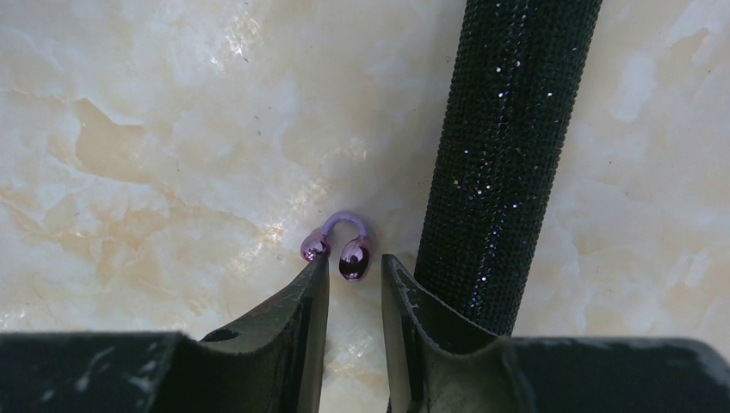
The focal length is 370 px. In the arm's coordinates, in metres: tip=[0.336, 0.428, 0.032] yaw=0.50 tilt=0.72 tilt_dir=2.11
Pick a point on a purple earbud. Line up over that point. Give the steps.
Purple earbud: at (355, 255)
Spot straight below the gripper: (355, 260)
Offset right in the image ≈ 0.000 m
Offset up in the image ≈ 0.002 m
Image right, in the arm's axes = (cos(yaw), sin(yaw)) = (cos(0.50), sin(0.50)) = (0.878, 0.479)
Image up, in the arm's axes = (-sin(yaw), cos(yaw)) = (-0.479, 0.878)
Move = offset right × image right + offset up × image up = 0.000 × (0.878, 0.479) + 0.002 × (-0.479, 0.878) = (-0.001, 0.002) m
New position = tip + move = (0.336, 0.428) + (-0.001, 0.002) = (0.335, 0.430) m
Length of the move = √((-0.001)² + 0.002²) = 0.002 m
Lined up before the move (within 0.02 m)? 0.002 < 0.02, so yes
